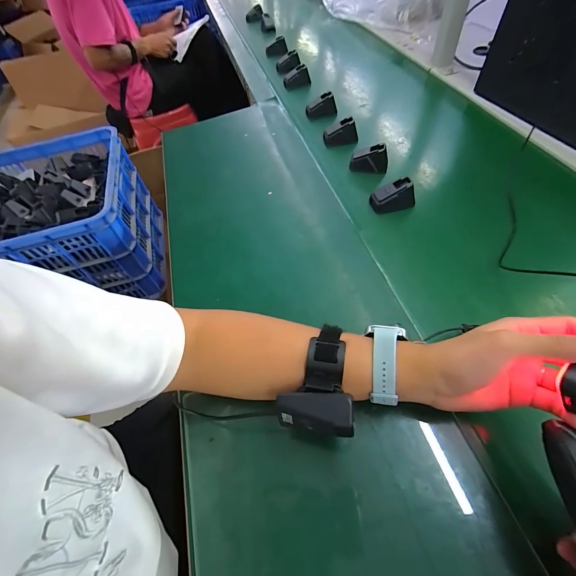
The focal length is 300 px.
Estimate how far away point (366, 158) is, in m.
0.533
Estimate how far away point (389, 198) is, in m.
0.463
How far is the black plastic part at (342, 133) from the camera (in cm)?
60.6
